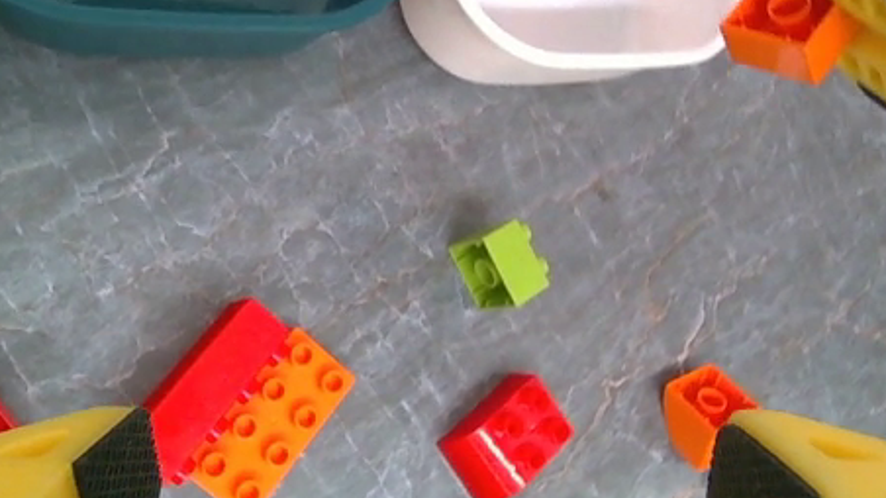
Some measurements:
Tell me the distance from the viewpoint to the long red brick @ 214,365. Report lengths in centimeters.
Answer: The camera is 25.5 centimeters from the long red brick @ 214,365.
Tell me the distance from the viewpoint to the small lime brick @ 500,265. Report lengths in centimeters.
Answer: The camera is 31.0 centimeters from the small lime brick @ 500,265.
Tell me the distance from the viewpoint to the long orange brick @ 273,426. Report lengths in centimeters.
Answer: The camera is 27.9 centimeters from the long orange brick @ 273,426.
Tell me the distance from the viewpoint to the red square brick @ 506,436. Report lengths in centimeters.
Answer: The camera is 30.8 centimeters from the red square brick @ 506,436.
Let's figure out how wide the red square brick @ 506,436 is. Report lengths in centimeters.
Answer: Maybe 3.6 centimeters.
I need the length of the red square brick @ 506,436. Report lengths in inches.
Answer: About 2.0 inches, I think.
